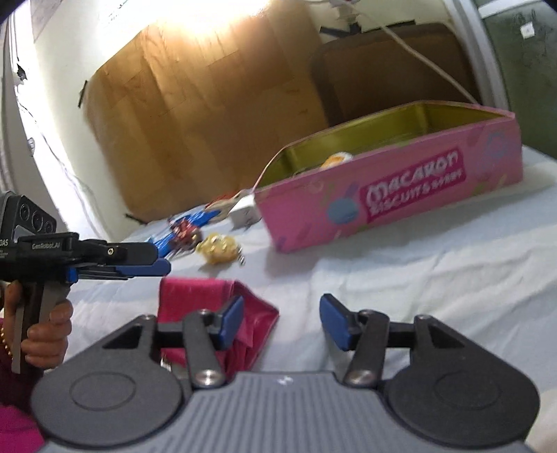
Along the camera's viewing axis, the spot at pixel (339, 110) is 49.6 centimetres out.
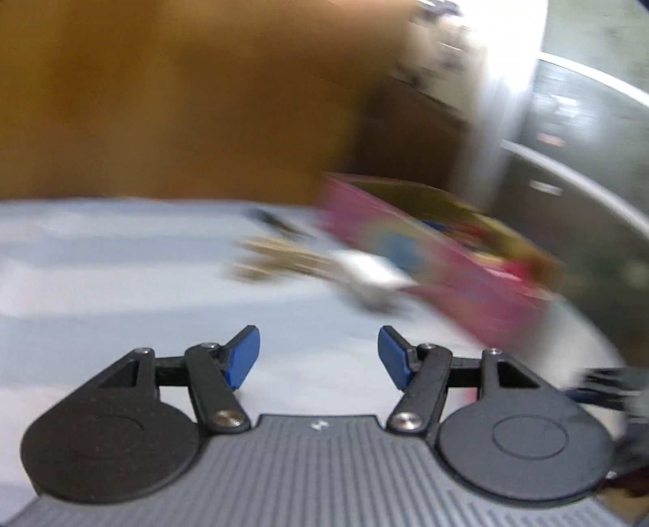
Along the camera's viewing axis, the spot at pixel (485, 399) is 6.3 centimetres out.
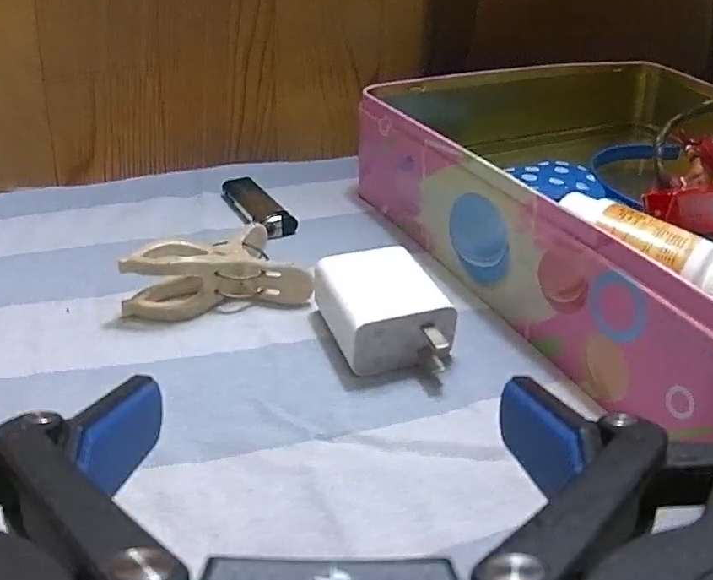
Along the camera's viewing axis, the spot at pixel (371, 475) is 21.7 centimetres out.
